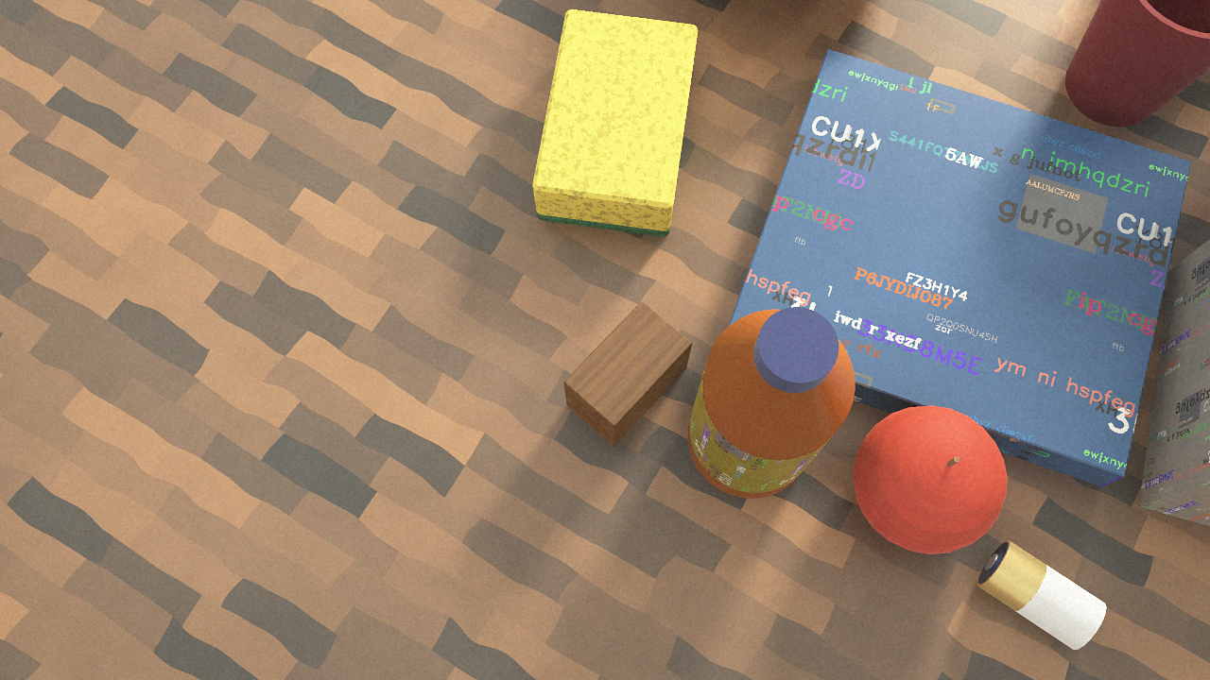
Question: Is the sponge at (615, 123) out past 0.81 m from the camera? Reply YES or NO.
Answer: NO

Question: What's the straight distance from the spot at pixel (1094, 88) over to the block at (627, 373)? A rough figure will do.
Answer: 0.30 m

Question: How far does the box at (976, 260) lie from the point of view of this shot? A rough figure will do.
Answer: Close to 0.53 m.

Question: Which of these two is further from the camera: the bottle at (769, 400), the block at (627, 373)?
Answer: The block, by depth.

